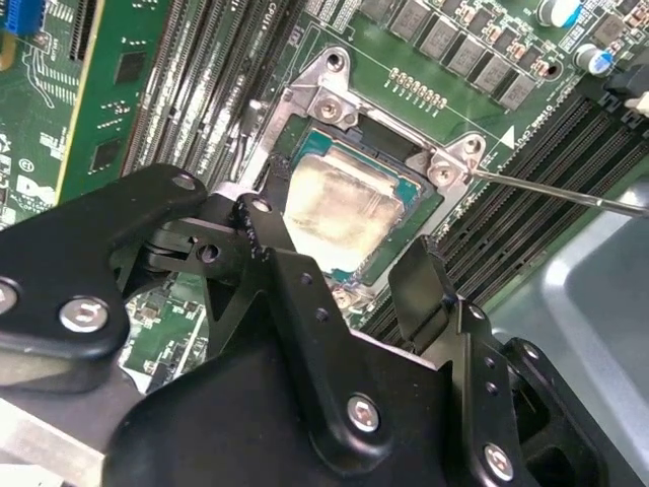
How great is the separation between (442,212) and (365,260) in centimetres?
3.6

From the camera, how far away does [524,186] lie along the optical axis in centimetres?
14.5

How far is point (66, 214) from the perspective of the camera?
2.92 inches

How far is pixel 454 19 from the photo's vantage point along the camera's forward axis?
0.117m

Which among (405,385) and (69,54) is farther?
(69,54)

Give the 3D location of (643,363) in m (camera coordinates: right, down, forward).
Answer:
(0.101, 0.038, 0.125)

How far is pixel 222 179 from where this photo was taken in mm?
148

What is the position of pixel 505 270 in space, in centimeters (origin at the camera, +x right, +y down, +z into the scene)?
(7.8, 1.2, 17.2)

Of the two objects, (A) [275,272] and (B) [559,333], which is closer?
(A) [275,272]

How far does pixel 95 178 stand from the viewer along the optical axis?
129 millimetres

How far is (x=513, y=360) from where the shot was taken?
0.349 ft

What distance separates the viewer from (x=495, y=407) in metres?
0.079

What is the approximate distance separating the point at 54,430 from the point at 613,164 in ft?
0.571

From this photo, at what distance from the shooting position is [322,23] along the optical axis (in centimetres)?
11.9

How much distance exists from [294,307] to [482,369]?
0.045m

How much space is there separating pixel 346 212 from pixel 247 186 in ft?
0.123
